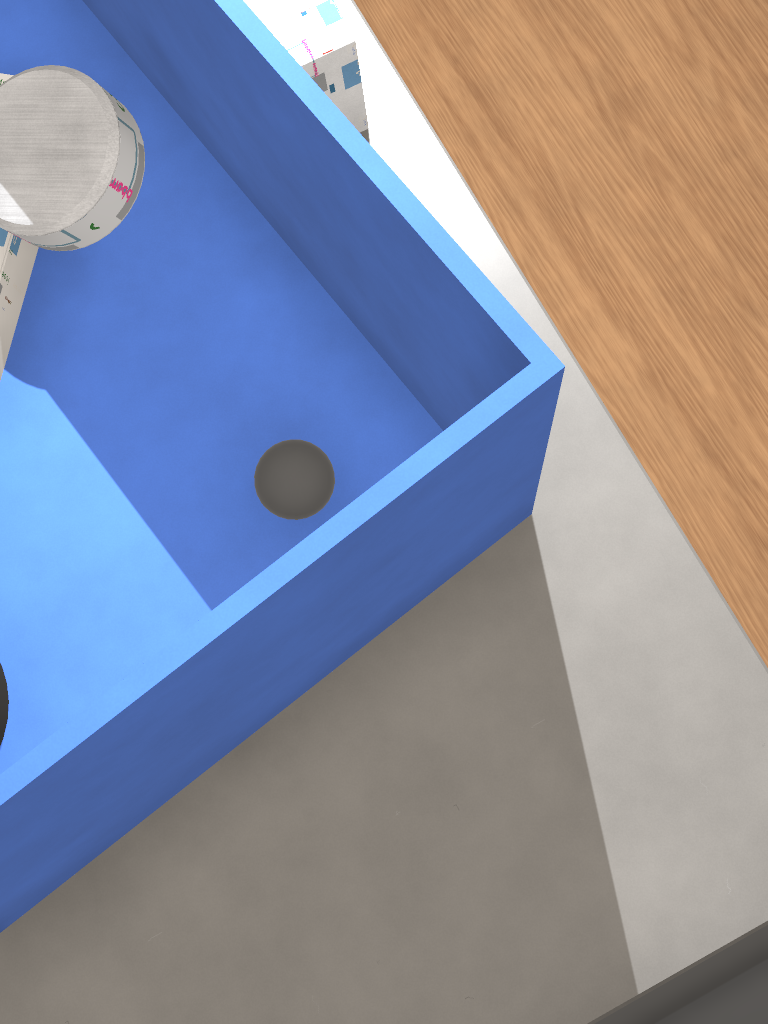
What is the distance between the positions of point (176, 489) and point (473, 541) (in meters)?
0.162

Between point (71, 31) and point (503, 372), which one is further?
point (71, 31)

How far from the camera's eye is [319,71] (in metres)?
0.600

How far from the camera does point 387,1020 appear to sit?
1.859 ft

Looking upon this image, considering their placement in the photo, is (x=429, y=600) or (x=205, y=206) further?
(x=205, y=206)

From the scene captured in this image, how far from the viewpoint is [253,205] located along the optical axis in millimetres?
660

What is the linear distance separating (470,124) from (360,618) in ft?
4.220

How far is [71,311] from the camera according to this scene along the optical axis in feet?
2.145

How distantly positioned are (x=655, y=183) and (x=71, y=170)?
1204mm

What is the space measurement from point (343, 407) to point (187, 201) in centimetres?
14.7

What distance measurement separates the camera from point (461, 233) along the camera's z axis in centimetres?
65.2

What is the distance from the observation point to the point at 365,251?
1.649ft

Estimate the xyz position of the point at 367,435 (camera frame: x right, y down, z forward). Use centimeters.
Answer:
(-0.8, -3.9, 62.7)

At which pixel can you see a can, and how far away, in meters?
(65, 158), 0.586 meters

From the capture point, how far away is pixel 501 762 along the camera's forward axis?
0.589m

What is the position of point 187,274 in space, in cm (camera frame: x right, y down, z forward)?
(-10.5, -12.7, 65.4)

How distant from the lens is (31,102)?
1.949 ft

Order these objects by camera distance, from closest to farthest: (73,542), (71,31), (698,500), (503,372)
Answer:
(503,372)
(73,542)
(71,31)
(698,500)
